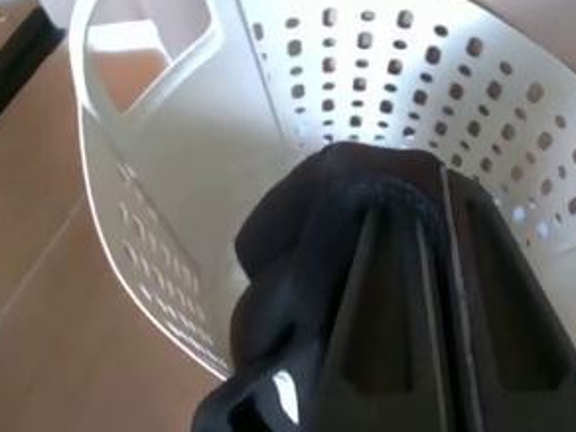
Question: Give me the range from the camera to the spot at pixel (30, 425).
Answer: about 740 mm

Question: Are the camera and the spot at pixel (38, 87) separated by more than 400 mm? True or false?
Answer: true

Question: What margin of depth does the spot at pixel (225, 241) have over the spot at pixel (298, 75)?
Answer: about 103 mm

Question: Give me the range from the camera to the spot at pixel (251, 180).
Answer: about 746 mm

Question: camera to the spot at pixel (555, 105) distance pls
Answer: about 537 mm

